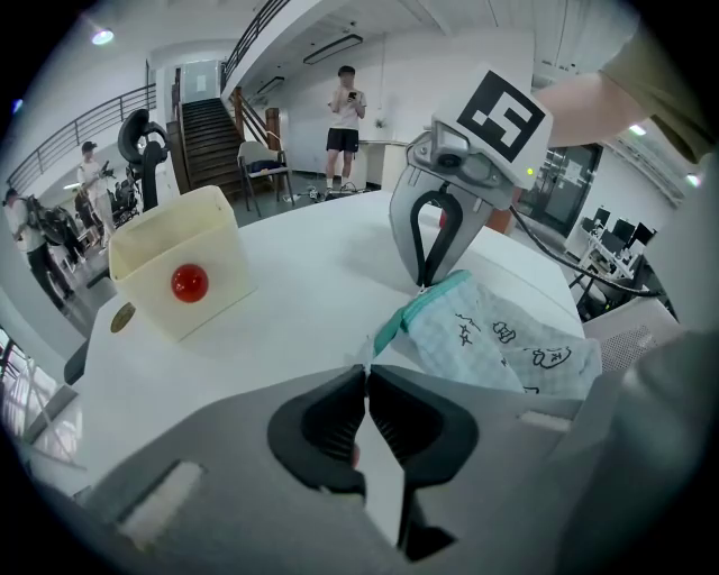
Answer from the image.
**Of the spot at pixel (266, 163) and the spot at pixel (322, 341), is the latter farther from the camera? Yes or no?**
No

**Of the spot at pixel (334, 302) and the spot at pixel (251, 254), is the latter farther from the camera? Yes or no?**
Yes

**Of the spot at pixel (443, 339) and the spot at pixel (320, 233), is the latter farther from the camera? Yes or no?**
Yes

**What's the straight distance from the spot at pixel (334, 302) over to the spot at pixel (266, 163)?**
2066 millimeters

**how far between the spot at pixel (320, 233) and the spot at pixel (251, 254)**
119 millimeters

**I'd like the distance from the camera to the spot at pixel (445, 281).**
167 millimeters

**How far does the spot at pixel (443, 339) sit from the spot at pixel (322, 341)?**
101 millimeters

